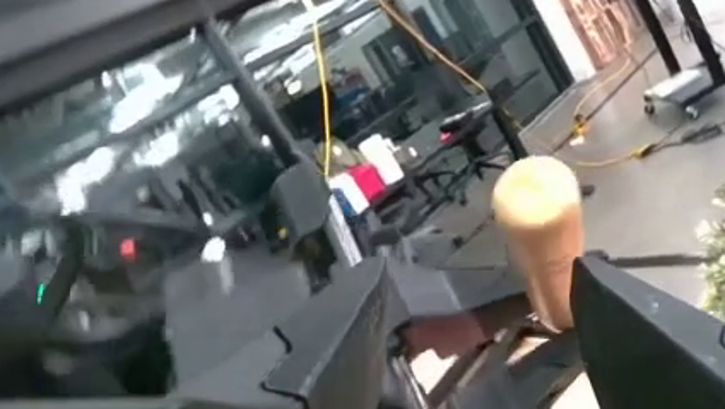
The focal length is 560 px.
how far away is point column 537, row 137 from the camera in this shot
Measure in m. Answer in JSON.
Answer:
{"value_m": 4.61}
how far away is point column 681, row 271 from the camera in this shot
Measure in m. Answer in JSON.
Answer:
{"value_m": 2.13}
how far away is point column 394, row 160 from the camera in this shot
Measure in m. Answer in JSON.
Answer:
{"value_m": 2.69}
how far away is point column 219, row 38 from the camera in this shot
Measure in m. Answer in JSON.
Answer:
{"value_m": 3.66}
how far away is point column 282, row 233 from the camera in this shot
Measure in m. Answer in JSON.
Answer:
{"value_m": 0.20}
